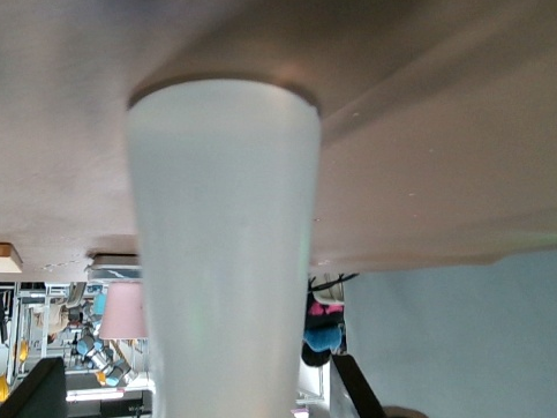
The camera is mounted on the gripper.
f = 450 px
**Estimate the distance between the camera and the whitish bottle seen at 220,267. No need to be exact.**
14 cm.

**Tell me the horizontal and vertical moves to align the end effector with the whitish bottle seen at 220,267. No need to be exact.**
Right by 1 cm, then up by 4 cm.

